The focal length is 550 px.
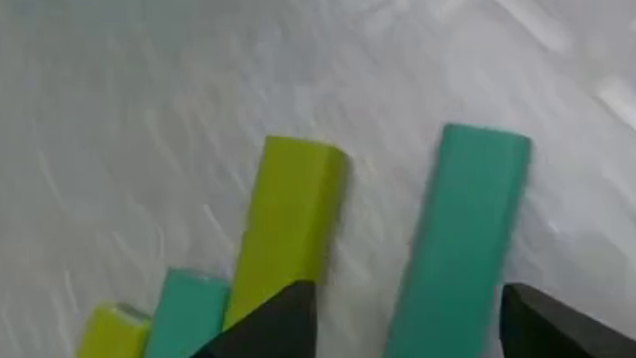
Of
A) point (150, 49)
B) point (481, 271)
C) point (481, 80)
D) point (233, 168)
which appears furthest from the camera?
point (150, 49)

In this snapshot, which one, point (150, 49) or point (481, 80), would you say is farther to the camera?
point (150, 49)

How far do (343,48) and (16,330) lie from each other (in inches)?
6.77

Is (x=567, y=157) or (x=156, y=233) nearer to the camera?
(x=567, y=157)

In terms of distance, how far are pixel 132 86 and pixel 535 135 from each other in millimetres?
153

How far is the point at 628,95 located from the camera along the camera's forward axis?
5.90 inches

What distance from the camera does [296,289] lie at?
98mm

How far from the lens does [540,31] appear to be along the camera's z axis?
0.535 feet

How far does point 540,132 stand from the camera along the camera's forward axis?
158 mm

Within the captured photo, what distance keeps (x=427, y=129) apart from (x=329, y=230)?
4.4 cm

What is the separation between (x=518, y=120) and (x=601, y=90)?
0.080ft

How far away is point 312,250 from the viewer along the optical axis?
16.4 cm

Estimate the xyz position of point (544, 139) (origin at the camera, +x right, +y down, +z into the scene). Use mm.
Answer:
(67, -12, 157)

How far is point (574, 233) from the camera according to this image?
14.9 cm

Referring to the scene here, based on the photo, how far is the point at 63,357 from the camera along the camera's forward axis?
21.4 cm

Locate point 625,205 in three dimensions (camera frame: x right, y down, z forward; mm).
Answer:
(85, 7, 145)

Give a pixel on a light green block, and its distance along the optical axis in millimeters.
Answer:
(284, 225), 165 millimeters

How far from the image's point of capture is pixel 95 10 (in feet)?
0.78
